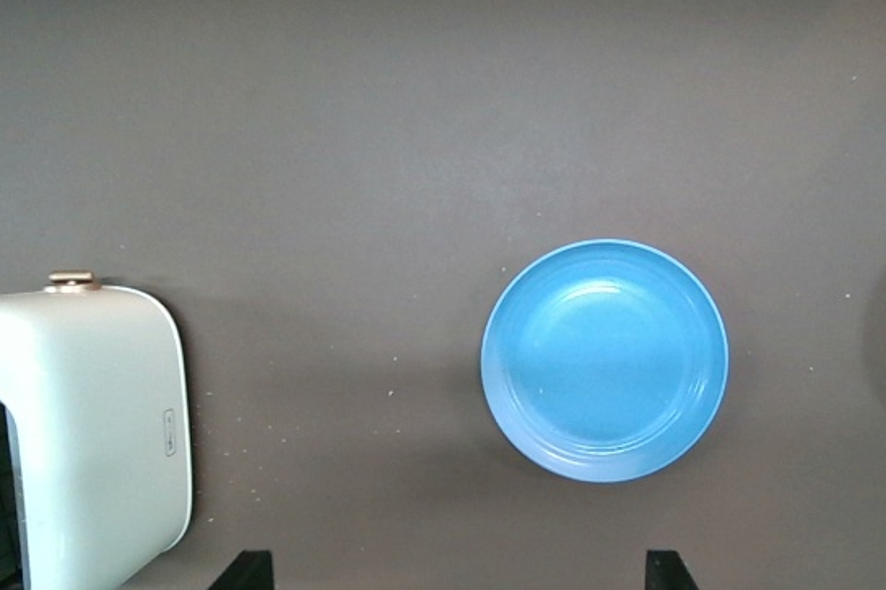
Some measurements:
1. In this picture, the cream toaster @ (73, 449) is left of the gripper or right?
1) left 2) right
1
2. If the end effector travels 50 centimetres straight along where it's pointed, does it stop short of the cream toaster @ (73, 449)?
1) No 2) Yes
1
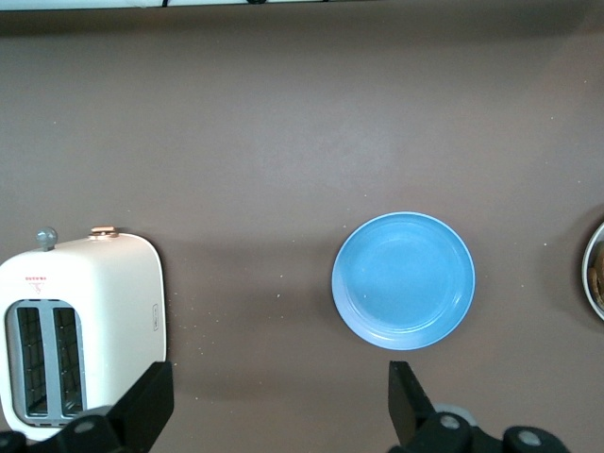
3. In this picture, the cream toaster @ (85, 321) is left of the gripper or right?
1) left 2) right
1
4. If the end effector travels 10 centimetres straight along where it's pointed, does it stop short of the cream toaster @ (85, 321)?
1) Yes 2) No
1
